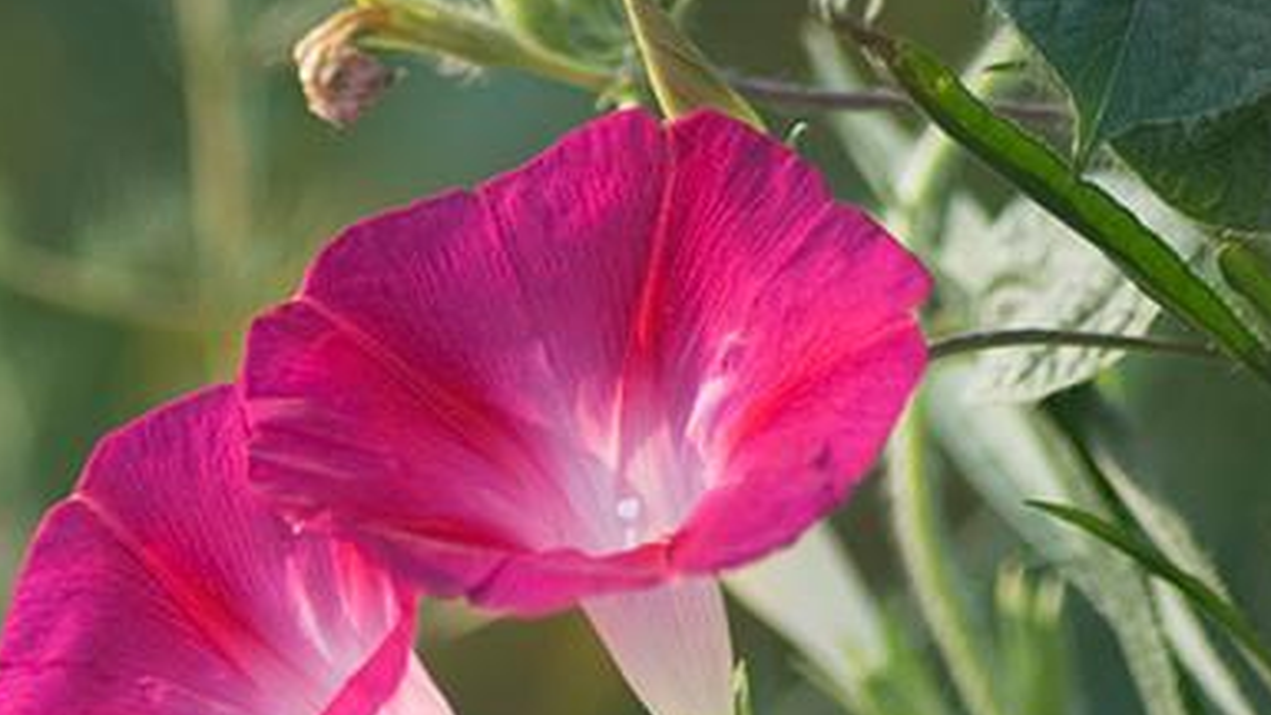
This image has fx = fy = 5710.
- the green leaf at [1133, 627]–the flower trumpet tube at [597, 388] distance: 9 centimetres.
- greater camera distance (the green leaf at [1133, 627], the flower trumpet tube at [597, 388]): The green leaf.
